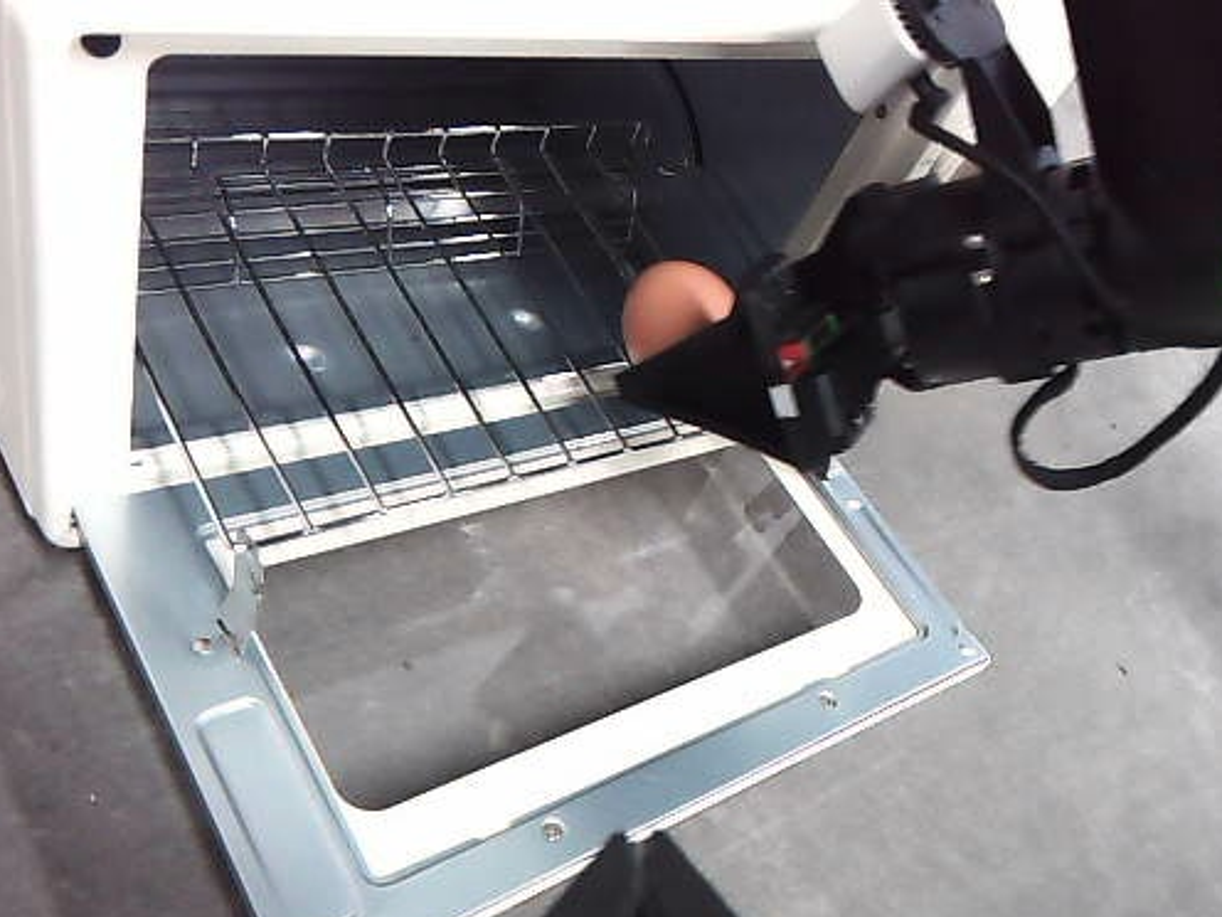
* **width (the egg):** 0.04m.
* **spatial distance the egg at (681, 297) to the toaster oven at (282, 269):** 0.16m.
* **range to the toaster oven:** 0.45m.
